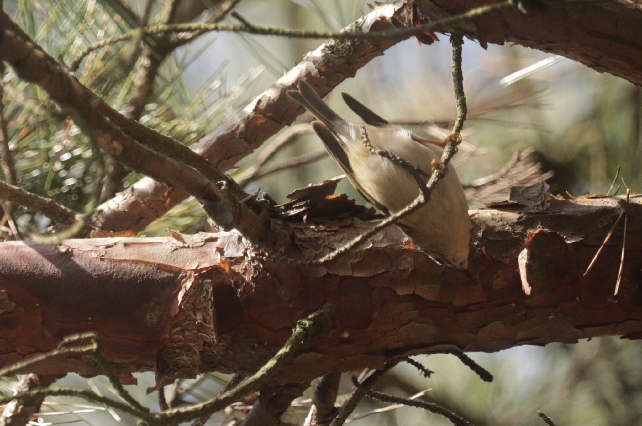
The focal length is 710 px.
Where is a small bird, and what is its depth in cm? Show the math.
Location: (393, 178)
Edge pixels: (300, 82), (466, 247)
Apparent size = √((466 − 300)² + (247 − 82)²) = 234 px
True size ≈ 9.6 cm
Distance = focal length × true size ÷ apparent size = 710 × 9.6 ÷ 234 = 29.1 cm
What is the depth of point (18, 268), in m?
0.231
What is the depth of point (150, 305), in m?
0.233
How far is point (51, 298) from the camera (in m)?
0.230
